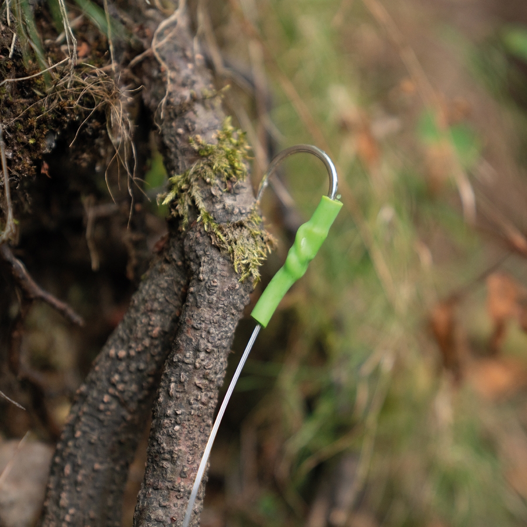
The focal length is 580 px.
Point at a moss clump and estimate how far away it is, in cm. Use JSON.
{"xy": [213, 173], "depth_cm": 17.0}
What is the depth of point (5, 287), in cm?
20.2
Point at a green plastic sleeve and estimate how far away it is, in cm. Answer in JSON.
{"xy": [297, 259], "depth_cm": 17.1}
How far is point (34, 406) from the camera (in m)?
0.221
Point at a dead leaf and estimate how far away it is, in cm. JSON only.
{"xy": [447, 335], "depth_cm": 32.7}
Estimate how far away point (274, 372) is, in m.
0.310
